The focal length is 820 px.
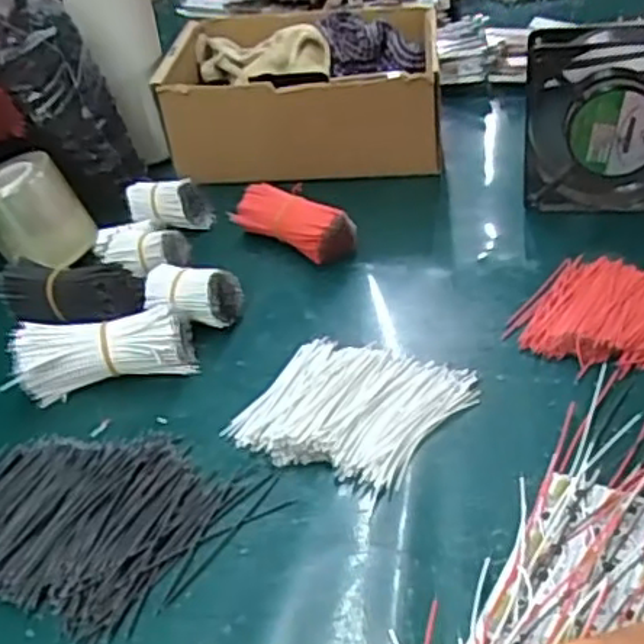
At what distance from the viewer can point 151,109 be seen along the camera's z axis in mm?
643

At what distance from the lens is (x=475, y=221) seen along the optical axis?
22.63 inches

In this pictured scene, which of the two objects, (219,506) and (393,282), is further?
(393,282)

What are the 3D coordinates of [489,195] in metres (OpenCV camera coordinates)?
(0.126, -0.096, 0.608)

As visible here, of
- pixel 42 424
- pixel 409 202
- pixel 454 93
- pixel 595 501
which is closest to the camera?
pixel 595 501

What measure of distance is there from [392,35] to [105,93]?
0.243m

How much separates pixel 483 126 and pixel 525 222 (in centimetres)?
17.0

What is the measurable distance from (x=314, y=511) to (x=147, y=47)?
437mm

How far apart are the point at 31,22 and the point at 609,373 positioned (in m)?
0.421

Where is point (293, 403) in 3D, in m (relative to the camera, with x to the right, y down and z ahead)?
(-0.014, 0.042, 0.417)

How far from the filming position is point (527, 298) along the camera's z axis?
49.3cm

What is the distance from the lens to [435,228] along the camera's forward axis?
573mm

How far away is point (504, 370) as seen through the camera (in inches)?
17.29

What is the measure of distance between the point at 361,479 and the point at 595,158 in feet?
0.999

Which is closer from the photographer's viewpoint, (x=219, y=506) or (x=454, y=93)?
(x=219, y=506)

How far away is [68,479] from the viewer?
0.391 meters

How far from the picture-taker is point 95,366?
0.452 meters

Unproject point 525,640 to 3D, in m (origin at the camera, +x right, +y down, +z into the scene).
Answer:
(0.076, 0.119, 0.298)

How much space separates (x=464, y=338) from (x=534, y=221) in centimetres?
14.3

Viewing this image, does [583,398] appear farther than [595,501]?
Yes

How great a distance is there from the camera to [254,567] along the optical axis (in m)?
0.346

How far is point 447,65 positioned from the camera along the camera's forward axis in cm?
77.2

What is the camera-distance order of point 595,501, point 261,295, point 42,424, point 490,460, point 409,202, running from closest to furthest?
point 595,501 → point 490,460 → point 42,424 → point 261,295 → point 409,202
